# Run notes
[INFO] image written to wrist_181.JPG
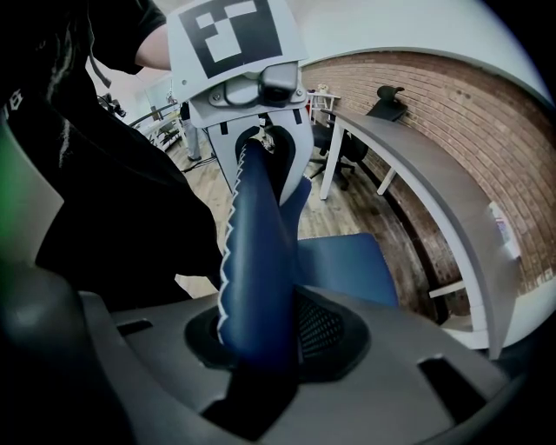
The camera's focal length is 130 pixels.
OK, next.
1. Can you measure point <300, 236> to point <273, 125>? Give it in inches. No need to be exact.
35 in
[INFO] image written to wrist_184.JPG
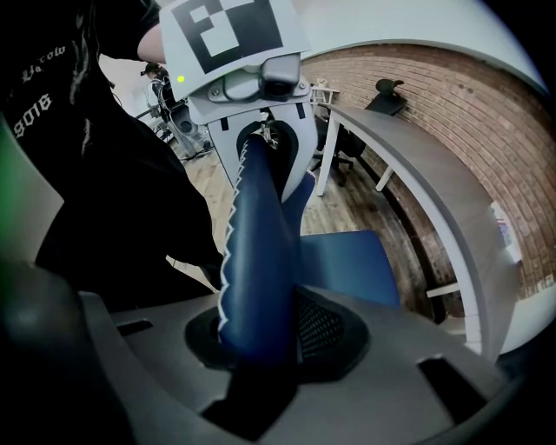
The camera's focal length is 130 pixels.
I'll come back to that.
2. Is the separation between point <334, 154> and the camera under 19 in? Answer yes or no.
no
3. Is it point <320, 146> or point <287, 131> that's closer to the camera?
point <287, 131>
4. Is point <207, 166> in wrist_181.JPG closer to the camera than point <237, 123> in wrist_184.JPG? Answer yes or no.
no
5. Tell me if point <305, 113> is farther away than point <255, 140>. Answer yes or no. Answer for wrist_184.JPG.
no
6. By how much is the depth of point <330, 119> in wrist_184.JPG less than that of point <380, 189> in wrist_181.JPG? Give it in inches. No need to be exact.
21 in
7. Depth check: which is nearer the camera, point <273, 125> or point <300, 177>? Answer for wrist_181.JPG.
point <273, 125>
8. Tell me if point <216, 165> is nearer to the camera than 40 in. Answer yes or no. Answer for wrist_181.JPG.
no
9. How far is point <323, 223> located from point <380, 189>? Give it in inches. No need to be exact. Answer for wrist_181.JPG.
31 in
